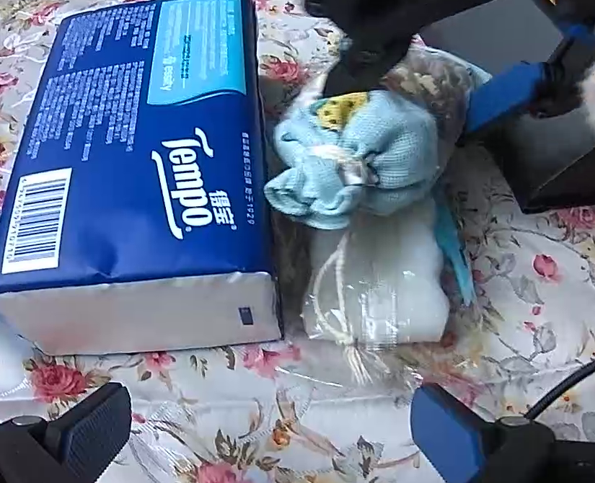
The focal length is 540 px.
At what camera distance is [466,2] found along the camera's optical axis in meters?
0.120

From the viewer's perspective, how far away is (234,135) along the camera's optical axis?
0.172 m

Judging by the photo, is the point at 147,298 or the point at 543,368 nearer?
the point at 147,298

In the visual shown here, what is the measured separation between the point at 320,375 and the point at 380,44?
4.40 inches

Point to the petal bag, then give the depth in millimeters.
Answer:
(443, 82), 187 millimeters

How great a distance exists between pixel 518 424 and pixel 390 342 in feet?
0.264

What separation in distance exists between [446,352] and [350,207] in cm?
7.0

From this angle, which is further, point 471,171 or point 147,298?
point 471,171

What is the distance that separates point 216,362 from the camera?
0.188m

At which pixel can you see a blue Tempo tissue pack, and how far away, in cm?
[140,172], 16.2 cm

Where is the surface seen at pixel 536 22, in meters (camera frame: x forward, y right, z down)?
(0.223, 0.114, -0.104)

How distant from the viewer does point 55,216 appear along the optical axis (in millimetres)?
154

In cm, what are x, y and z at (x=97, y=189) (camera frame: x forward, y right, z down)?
(15.9, -6.2, -1.7)

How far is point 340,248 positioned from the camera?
0.172 meters

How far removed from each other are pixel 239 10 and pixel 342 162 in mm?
101

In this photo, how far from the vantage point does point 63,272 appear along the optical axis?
145mm

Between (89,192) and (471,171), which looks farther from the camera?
(471,171)

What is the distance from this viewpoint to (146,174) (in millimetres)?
162

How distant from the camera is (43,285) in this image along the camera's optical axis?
5.69 inches
